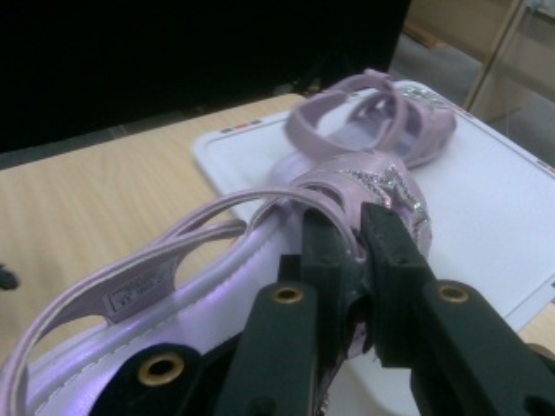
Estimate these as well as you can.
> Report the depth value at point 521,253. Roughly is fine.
9 inches
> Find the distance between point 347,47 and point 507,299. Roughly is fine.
44 inches
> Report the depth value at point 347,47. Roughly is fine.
46 inches
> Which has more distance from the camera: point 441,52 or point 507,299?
point 441,52
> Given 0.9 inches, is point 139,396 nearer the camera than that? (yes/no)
no
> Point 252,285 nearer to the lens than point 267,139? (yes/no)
yes
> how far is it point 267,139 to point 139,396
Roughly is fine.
10 inches
